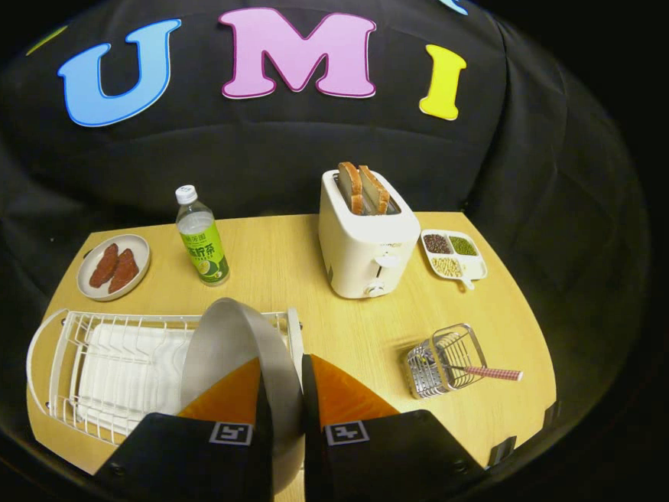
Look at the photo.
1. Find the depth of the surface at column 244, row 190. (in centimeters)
58.2 centimeters
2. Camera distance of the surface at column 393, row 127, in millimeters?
574 millimeters
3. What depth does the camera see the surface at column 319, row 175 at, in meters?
0.622 meters
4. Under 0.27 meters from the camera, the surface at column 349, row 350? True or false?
false
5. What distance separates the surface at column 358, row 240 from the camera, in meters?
0.335 meters
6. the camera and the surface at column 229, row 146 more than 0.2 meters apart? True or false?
true
